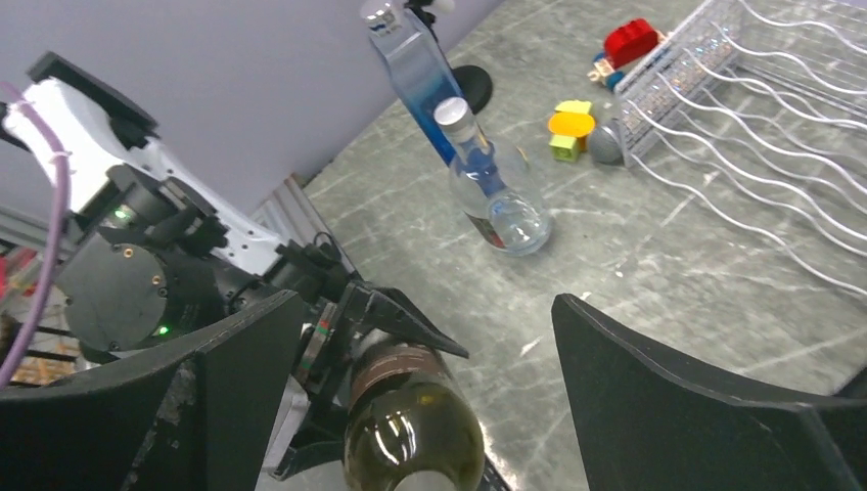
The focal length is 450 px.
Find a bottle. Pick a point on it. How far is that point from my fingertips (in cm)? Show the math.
Where the fingertips would meet: at (424, 299), depth: about 14.9 cm
Bottle: at (495, 189), depth: about 47.6 cm
Ahead = object depth - fingertip depth = 47.6 - 14.9 = 32.7 cm
Right of the fingertips: about 6.3 cm
Down from the fingertips: about -7.6 cm
Straight-line distance = sqrt(ahead^2 + right^2 + down^2) = sqrt(32.7^2 + 6.3^2 + (-7.6)^2) = 34.2 cm
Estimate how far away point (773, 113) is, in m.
0.531
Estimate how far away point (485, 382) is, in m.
0.534
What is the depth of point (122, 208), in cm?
30.3
